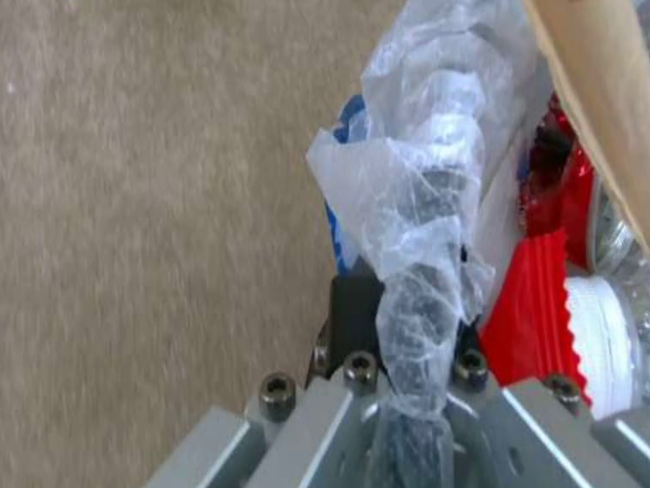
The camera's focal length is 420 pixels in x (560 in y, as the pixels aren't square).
<question>Distance of the surface at (x=120, y=459) relative to the surface at (x=62, y=325)?</question>
<answer>Around 3.9 inches.</answer>
<question>Distance of the surface at (x=448, y=156) relative to the surface at (x=123, y=365)?</question>
<answer>Around 13.1 inches.</answer>
<question>Distance of the surface at (x=301, y=236) relative to the surface at (x=59, y=41)?</question>
<answer>Around 11.3 inches.</answer>
<question>How far away does the surface at (x=301, y=236) sit from the point where this was shot?</question>
<answer>It's about 17.0 inches away.</answer>
<question>distance camera the surface at (x=123, y=365)</question>
<answer>The camera is 14.2 inches from the surface at (x=123, y=365).</answer>
<question>Estimate depth: the surface at (x=448, y=156).</question>
<answer>4.6 inches or so.</answer>
<question>Find the depth of the surface at (x=51, y=324).</question>
<answer>Somewhere near 14.1 inches.</answer>
<question>From the camera, how far is the surface at (x=120, y=459)?</question>
<answer>It's 13.3 inches away.</answer>
